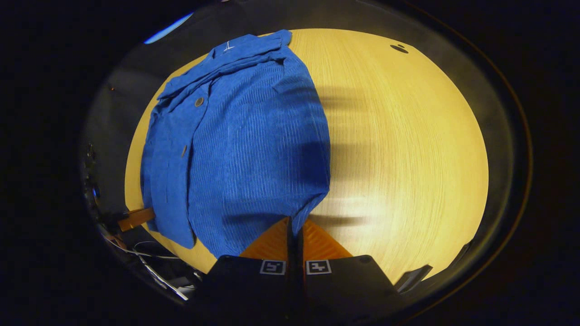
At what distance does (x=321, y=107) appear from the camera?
16.9 centimetres

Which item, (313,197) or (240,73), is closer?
(313,197)

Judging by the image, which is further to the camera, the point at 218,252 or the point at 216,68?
the point at 216,68

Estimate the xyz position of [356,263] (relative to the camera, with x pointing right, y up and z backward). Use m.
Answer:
(0.038, -0.064, -0.060)

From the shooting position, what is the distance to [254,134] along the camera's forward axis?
173 millimetres

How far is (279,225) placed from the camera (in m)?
0.13

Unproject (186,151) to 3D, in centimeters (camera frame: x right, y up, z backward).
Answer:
(-16.9, 2.8, -18.7)

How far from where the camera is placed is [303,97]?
170mm

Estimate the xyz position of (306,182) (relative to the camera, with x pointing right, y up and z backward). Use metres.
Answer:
(0.017, -0.019, -0.152)

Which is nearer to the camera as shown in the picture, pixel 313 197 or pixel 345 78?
pixel 313 197

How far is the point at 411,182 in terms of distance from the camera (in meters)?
0.13

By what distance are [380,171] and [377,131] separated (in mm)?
55

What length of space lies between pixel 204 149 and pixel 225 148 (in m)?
0.04

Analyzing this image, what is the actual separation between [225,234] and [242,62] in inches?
13.56

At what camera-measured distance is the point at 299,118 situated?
0.17 m

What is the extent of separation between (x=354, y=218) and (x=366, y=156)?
0.08 meters

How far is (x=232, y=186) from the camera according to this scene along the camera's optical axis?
167 millimetres

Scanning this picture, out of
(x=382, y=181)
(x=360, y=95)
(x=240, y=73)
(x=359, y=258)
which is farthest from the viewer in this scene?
(x=240, y=73)

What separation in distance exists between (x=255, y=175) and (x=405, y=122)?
21.2cm

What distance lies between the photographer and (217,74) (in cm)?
21.7

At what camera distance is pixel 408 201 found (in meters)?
0.13

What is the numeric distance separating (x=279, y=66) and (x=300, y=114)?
0.14 metres

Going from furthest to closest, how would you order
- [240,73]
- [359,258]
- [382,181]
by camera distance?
[240,73] > [382,181] > [359,258]
